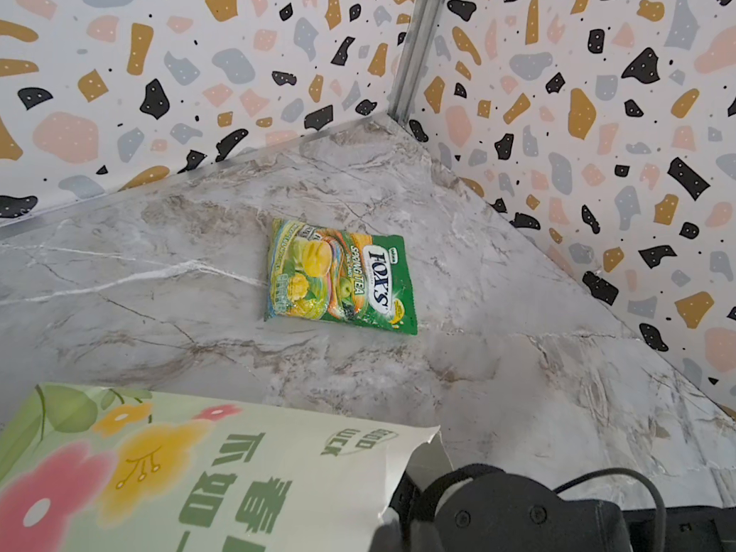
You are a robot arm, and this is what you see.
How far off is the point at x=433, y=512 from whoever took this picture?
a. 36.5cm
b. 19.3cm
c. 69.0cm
b
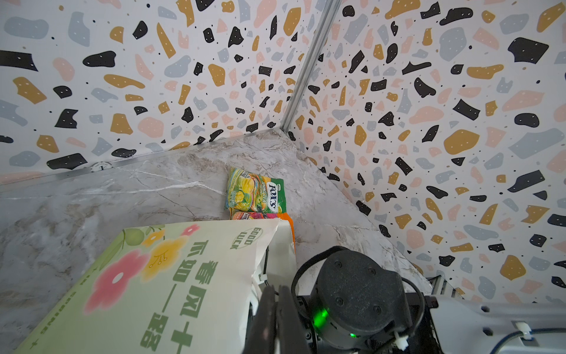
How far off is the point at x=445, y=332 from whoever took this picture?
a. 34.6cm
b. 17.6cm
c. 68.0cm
b
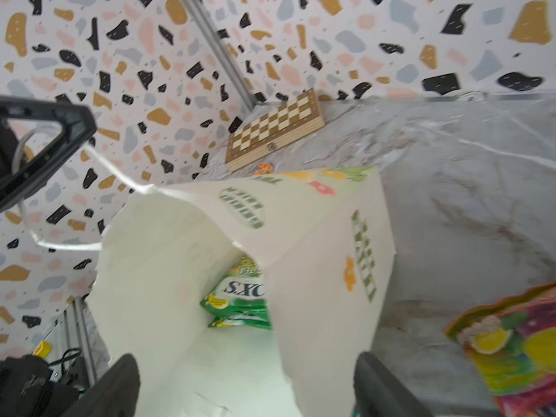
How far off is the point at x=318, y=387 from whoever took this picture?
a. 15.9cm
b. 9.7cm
a
